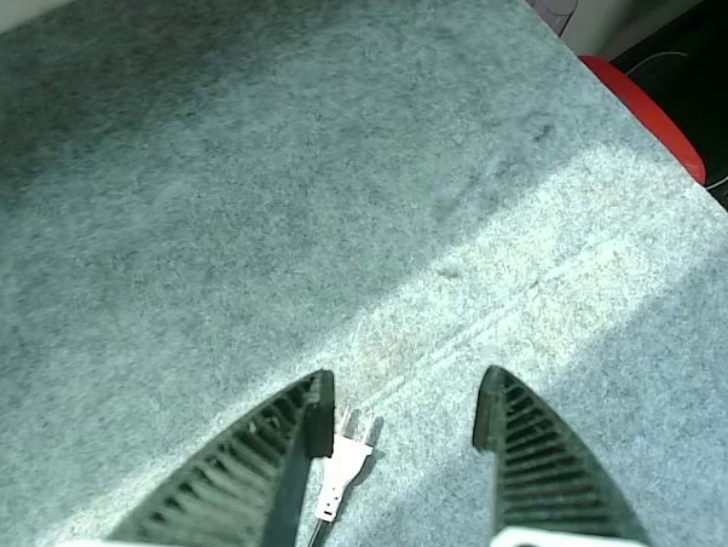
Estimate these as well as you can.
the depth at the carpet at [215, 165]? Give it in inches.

12.3 inches

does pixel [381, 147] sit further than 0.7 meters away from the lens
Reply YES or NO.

NO

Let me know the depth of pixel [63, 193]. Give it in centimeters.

30.0 centimeters

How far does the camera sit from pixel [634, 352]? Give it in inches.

11.7 inches

